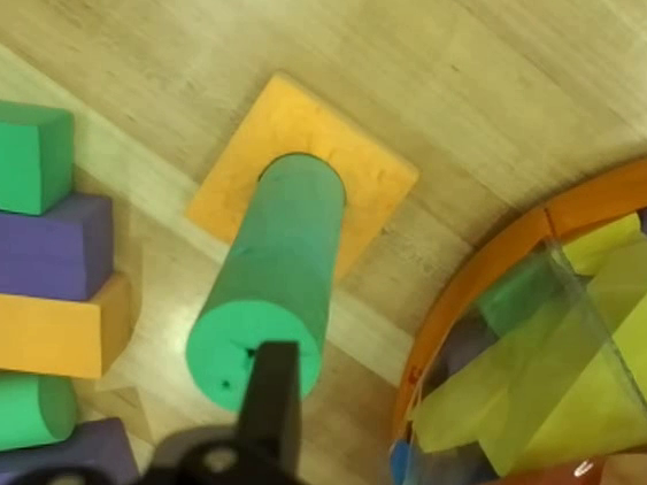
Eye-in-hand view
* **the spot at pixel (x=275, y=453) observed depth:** 12.1 cm.
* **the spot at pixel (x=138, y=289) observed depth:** 40.2 cm.
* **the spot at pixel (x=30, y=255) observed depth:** 35.7 cm.
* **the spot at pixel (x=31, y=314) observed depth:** 36.7 cm.
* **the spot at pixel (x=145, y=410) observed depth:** 42.2 cm.
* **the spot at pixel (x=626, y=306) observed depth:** 29.1 cm.
